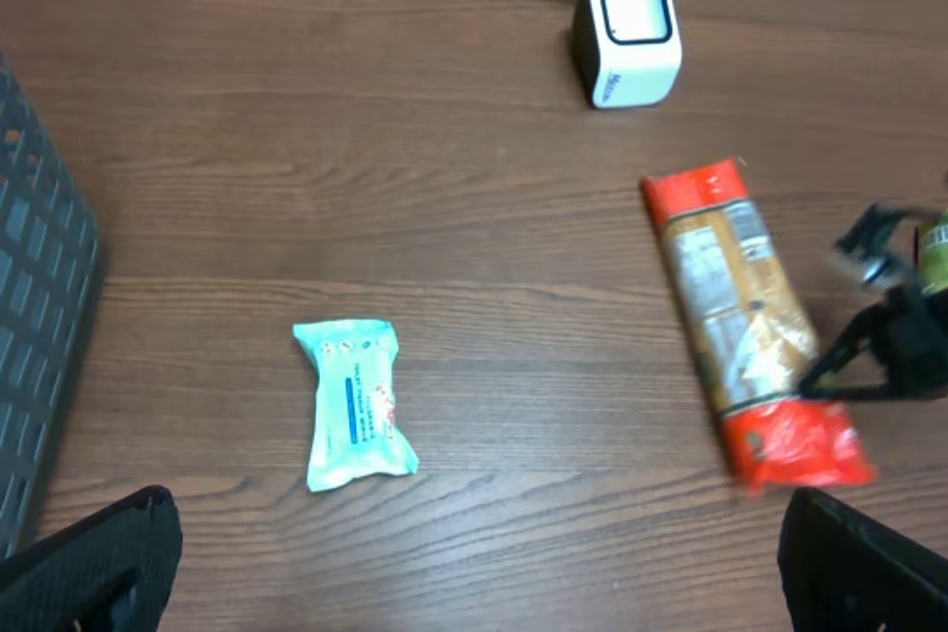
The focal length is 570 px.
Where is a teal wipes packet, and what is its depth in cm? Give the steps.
Location: (360, 448)
Opposite edges: (349, 321), (363, 475)
Apparent size = √((363 - 349)² + (475 - 321)²) = 155 px
Real size ≈ 11.7 cm
Depth = focal length × real size / apparent size = 570 × 11.7 / 155 = 43.0 cm
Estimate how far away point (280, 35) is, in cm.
58.9
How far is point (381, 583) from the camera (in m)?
0.397
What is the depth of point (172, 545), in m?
0.095
